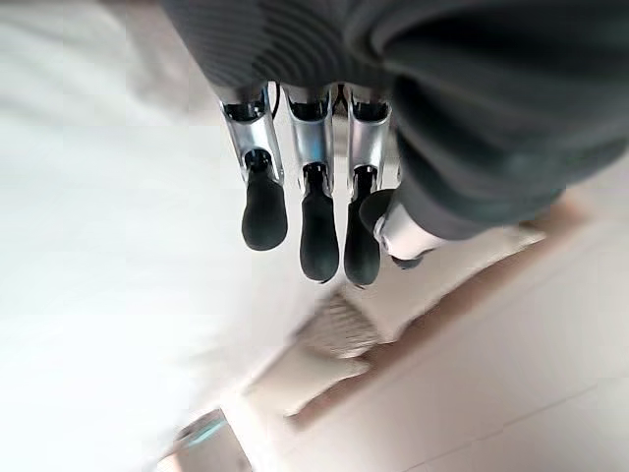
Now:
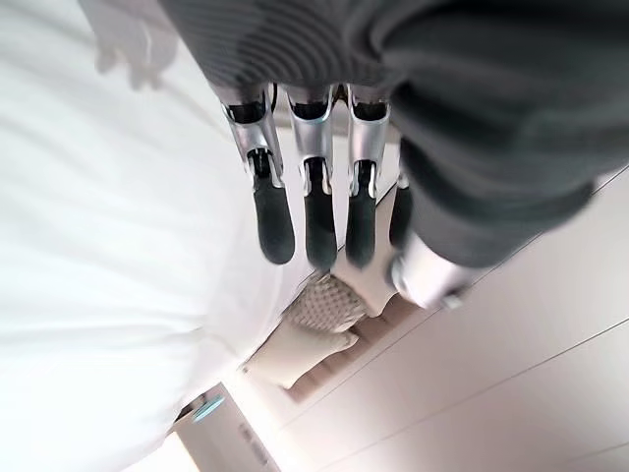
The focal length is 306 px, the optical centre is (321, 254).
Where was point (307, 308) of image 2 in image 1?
[317, 332]
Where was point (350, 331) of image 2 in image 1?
[361, 358]
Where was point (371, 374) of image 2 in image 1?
[378, 406]
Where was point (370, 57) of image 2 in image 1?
on the gripper
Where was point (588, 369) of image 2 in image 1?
out of view
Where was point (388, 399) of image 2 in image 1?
[395, 435]
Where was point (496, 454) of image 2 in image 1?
out of view
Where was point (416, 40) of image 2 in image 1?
on the gripper
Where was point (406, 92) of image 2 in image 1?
on the gripper
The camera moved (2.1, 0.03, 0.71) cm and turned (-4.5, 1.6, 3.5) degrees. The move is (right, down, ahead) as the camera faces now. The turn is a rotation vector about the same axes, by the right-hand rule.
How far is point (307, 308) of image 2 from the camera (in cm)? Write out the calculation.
Match in image 1: (317, 332)
Lens distortion: small
Without the rotation = (317, 332) rotated by (4.5, -1.6, -3.5) degrees = (313, 307)
Shift in x = 313 − 307 = 6 px, too small to triangulate
Depth ≈ 112.1 cm
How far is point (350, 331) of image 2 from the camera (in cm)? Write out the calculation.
Match in image 1: (361, 358)
Lens distortion: small
Without the rotation = (361, 358) rotated by (4.5, -1.6, -3.5) degrees = (357, 329)
Shift in x = 357 − 350 = 7 px, too small to triangulate
Depth ≈ 127.2 cm
